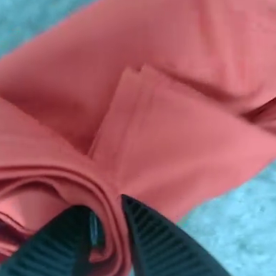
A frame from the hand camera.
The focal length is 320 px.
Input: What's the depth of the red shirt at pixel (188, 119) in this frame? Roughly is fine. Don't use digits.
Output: one hundred fifty-nine millimetres
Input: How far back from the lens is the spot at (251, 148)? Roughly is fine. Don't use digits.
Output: one hundred sixty-two millimetres
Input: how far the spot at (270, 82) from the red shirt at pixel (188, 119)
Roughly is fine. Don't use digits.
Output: forty-four millimetres
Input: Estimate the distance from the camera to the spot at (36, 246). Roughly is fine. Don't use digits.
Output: ninety-five millimetres
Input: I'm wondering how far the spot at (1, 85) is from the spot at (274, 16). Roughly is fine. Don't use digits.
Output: one hundred thirty-five millimetres
